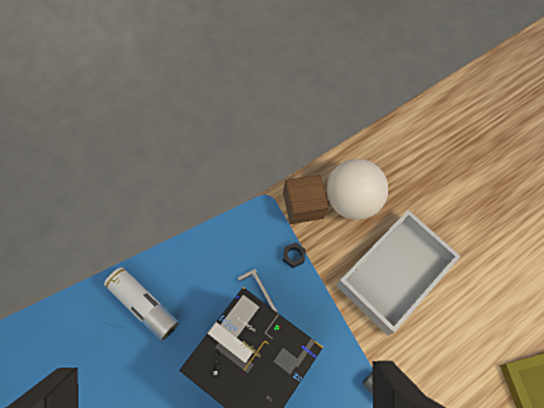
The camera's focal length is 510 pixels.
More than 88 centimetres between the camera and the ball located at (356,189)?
No.
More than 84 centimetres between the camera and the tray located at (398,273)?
No.
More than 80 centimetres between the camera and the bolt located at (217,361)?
No.
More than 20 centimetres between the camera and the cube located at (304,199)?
Yes.
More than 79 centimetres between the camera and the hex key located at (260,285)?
No.
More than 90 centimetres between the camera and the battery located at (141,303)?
No.
